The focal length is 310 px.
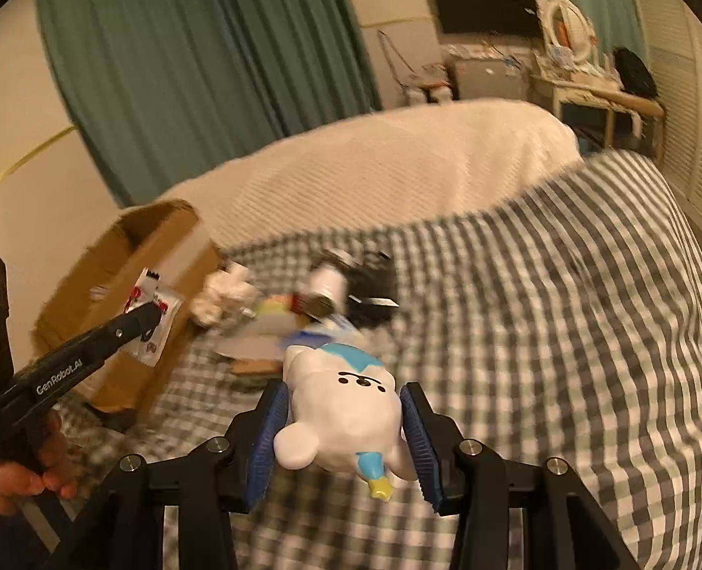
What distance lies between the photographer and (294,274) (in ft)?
1.261

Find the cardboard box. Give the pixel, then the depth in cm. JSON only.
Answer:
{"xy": [112, 294], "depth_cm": 24.0}

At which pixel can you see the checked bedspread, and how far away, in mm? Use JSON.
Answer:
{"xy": [542, 324], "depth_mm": 200}

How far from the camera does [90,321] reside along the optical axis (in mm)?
215

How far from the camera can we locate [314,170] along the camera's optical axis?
48.5 cm

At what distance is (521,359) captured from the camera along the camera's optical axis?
0.195 meters

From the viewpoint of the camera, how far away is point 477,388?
0.626 ft

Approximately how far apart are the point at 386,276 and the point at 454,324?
4.05 inches

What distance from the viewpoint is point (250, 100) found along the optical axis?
6.139ft

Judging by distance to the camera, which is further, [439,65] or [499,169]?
[439,65]

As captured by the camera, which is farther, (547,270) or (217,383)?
(217,383)

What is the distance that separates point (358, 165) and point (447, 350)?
357 mm

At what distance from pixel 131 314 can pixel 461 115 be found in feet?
1.979

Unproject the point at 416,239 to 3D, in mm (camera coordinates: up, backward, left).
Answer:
(56, -359, -79)

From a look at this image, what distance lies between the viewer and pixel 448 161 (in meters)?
0.437

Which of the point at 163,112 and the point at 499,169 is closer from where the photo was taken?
the point at 499,169

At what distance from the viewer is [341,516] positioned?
0.149m

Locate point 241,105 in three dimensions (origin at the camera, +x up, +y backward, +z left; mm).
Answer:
(1295, -1797, 758)

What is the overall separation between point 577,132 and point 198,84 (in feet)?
7.309
